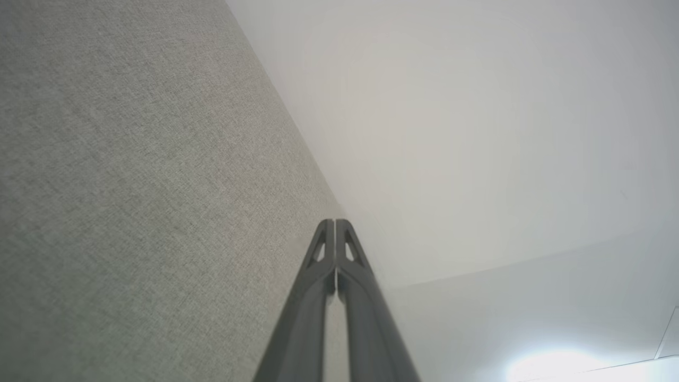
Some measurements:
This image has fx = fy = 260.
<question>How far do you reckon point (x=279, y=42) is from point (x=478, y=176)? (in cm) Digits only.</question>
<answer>50.3</answer>
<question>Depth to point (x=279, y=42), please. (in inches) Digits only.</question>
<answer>19.9</answer>
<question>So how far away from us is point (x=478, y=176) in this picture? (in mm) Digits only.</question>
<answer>573</answer>
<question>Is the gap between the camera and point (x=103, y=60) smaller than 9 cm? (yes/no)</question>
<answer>no</answer>
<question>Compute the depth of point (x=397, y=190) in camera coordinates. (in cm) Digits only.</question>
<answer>63.7</answer>
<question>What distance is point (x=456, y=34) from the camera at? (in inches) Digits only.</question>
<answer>17.5</answer>
